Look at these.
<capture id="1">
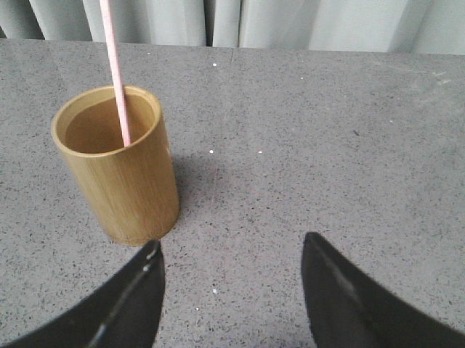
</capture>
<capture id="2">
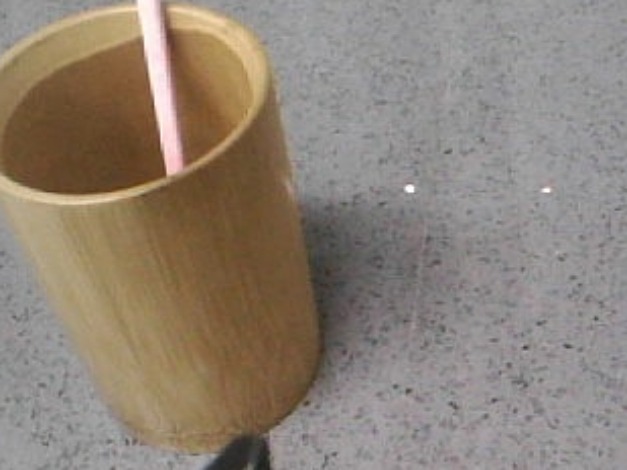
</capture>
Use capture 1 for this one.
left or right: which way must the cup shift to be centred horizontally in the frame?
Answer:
right
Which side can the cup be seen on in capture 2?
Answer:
left
